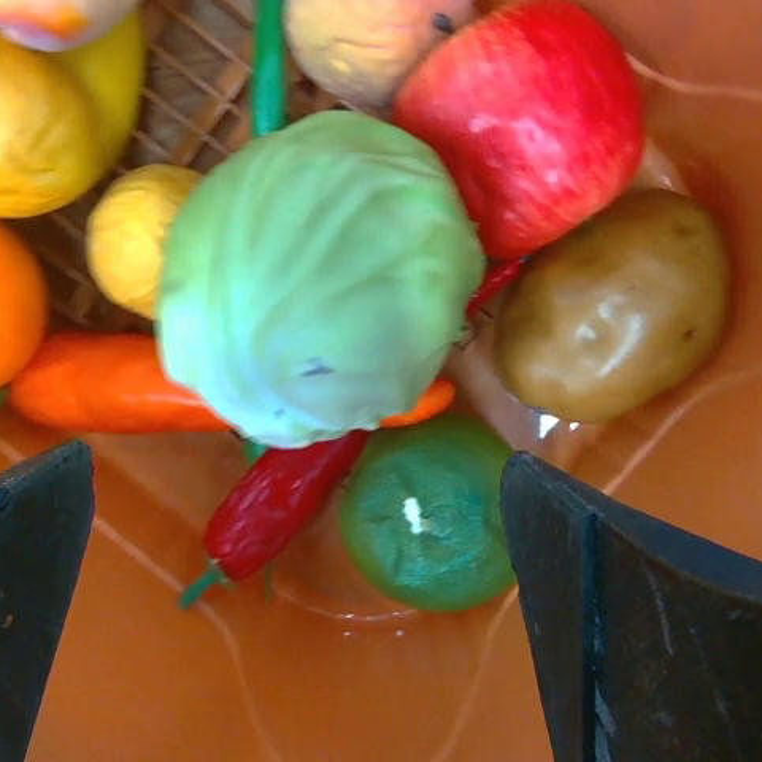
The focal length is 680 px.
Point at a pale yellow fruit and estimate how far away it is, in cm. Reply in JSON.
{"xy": [134, 213], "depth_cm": 23.3}
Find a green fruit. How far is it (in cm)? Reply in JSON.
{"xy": [419, 519], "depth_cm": 23.3}
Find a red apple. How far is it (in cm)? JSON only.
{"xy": [518, 99], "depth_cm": 19.2}
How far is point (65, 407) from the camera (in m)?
0.260
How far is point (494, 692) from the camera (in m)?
0.225
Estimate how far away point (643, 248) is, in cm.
21.8
